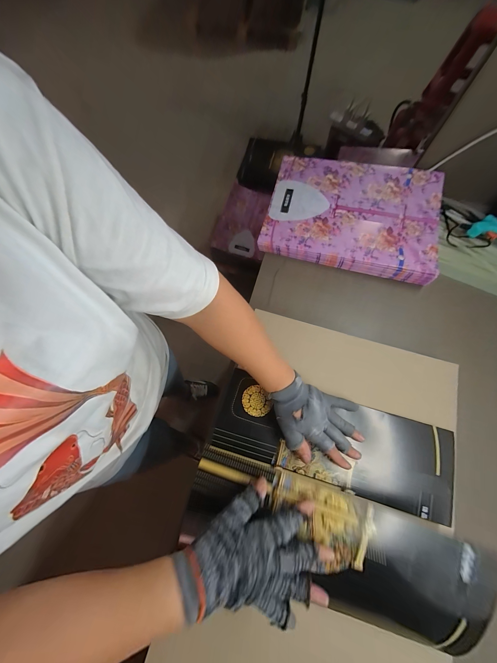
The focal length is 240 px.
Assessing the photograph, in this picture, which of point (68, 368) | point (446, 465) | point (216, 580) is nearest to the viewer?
point (68, 368)

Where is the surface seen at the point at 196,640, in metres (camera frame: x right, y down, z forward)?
(-0.079, 0.469, 0.365)

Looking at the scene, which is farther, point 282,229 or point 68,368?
point 282,229

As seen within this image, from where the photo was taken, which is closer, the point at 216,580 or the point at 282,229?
the point at 216,580

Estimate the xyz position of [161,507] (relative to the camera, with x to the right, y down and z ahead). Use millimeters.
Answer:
(-257, 516, 704)

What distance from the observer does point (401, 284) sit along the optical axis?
0.56 m

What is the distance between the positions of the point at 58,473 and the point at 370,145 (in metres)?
1.81

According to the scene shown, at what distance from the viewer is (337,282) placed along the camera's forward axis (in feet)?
1.84

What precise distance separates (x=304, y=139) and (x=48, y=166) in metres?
1.94

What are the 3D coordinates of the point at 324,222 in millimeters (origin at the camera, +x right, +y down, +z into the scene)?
(184, -263, 579)

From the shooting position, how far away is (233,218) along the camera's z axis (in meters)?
1.26

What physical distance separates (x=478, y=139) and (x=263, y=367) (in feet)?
2.21

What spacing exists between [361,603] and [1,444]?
1.571 feet

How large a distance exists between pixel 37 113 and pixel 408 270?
1.969 ft

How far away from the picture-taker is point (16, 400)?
0.16m

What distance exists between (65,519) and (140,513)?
7.13 inches

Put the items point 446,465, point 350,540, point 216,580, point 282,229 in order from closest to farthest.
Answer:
point 216,580
point 350,540
point 446,465
point 282,229

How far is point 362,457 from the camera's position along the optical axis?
40.6 centimetres

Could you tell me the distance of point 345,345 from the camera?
0.46 meters

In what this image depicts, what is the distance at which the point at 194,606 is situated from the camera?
243 mm

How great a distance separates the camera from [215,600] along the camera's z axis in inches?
9.95

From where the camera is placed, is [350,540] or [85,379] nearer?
[85,379]

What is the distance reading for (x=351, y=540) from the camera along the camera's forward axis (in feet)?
1.01
